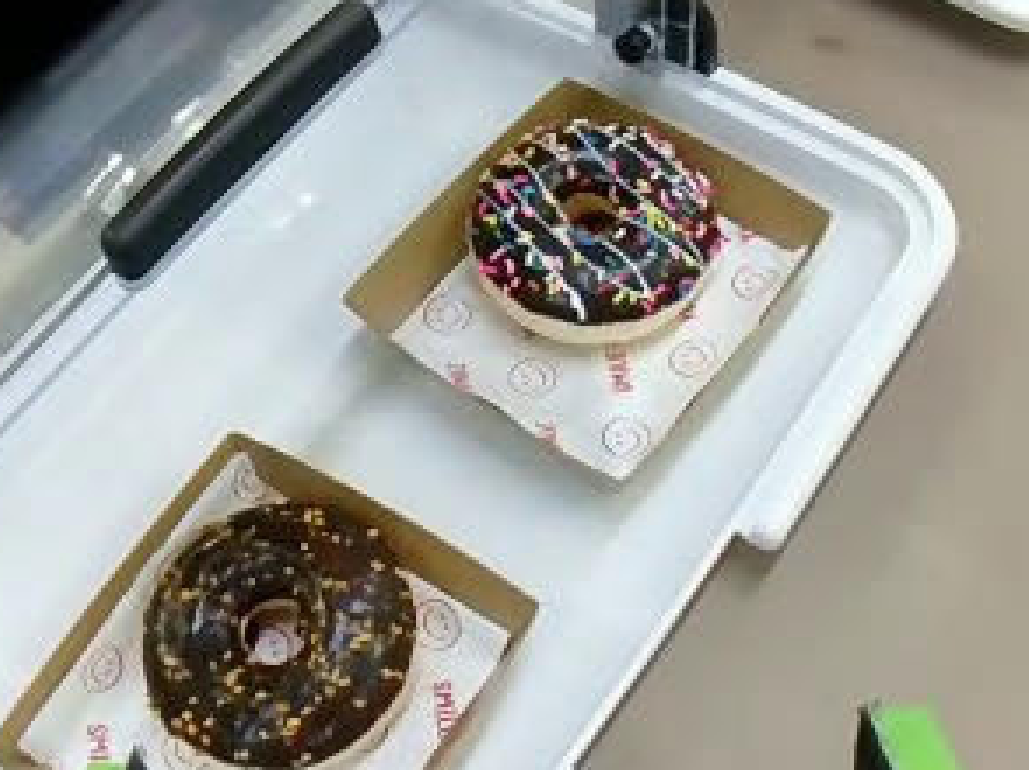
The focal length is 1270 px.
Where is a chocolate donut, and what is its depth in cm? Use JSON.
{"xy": [313, 568], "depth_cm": 40.5}
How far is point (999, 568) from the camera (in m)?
0.43
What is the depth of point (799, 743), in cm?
40.6
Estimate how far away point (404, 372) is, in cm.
48.3
